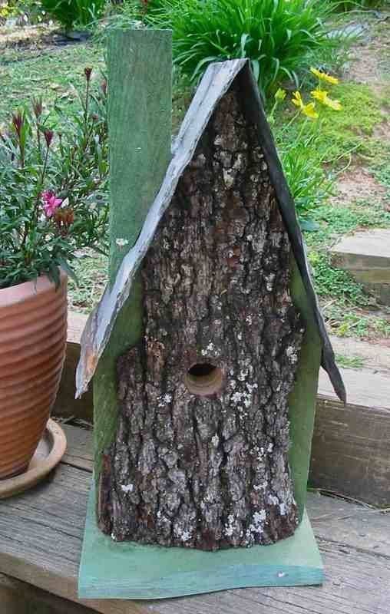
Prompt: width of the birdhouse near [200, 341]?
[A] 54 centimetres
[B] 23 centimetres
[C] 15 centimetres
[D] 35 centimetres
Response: B

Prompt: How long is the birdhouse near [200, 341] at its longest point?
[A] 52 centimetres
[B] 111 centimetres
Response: A

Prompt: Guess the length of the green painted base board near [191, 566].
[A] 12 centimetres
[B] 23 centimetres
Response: B

